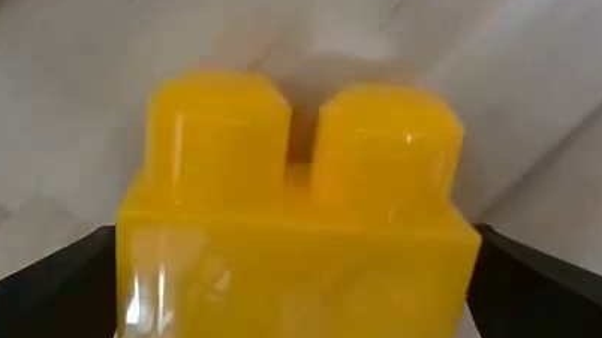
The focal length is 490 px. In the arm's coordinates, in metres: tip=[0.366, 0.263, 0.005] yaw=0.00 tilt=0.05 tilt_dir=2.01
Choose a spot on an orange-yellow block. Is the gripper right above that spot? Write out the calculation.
Orange-yellow block: at (295, 263)
Going straight down, the gripper lands at: (296, 246)
Gap right in the image: about -0.002 m
Gap up in the image: about 0.009 m (measured parallel to the ground, though from here the point appears below the landing spot)
Image right, in the arm's axes = (cos(yaw), sin(yaw)) = (cos(0.00), sin(0.00)) = (1.000, 0.000)
Image up, in the arm's axes = (-sin(yaw), cos(yaw)) = (0.000, 1.000)
Move = gap right * image right + gap up * image up = -0.002 * (1.000, 0.000) + 0.009 * (0.000, 1.000) = (-0.002, 0.009) m
Goal = tip + move = (0.366, 0.263) + (-0.002, 0.009) = (0.364, 0.272) m
Length of the move = sqrt((-0.002)^2 + 0.009^2) = 0.009 m
Lined up (within 0.02 m)? 0.009 < 0.02, so yes
